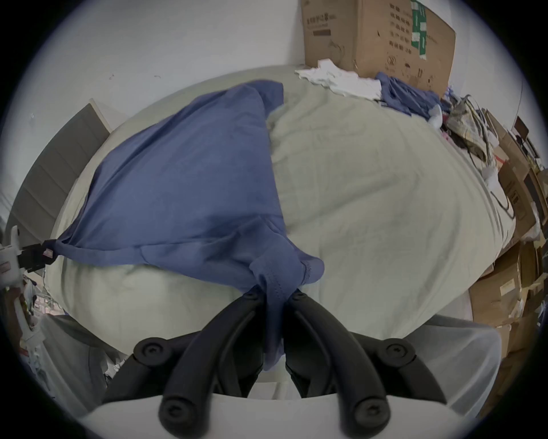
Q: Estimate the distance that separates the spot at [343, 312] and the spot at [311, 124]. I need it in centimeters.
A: About 28.0 centimeters apart.
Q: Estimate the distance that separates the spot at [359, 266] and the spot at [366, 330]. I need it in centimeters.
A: About 6.2 centimeters apart.
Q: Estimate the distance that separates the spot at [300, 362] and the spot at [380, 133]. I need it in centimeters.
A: About 34.0 centimeters apart.
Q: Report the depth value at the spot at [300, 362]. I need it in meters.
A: I'd say 0.063 meters.
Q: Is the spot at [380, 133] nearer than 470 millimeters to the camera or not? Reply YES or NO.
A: YES
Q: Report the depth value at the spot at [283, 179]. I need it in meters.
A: 0.192 meters, roughly.
